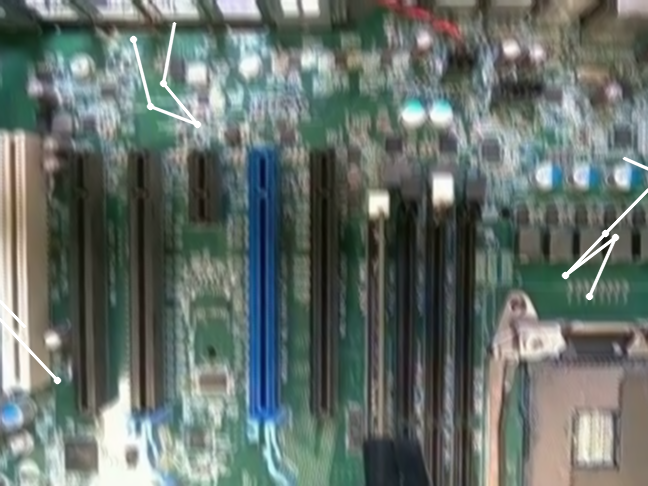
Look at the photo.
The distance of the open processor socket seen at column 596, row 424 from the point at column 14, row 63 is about 24.0 centimetres.
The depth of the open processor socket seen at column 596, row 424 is 20.4 centimetres.
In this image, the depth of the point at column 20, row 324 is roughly 20.0 centimetres.
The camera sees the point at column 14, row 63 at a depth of 21.5 centimetres.
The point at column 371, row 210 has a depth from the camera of 20.1 centimetres.
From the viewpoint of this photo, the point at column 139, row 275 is 20.9 centimetres away.
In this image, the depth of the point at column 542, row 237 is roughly 20.4 centimetres.
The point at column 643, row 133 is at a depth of 20.6 centimetres.
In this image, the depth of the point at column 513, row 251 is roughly 20.8 centimetres.
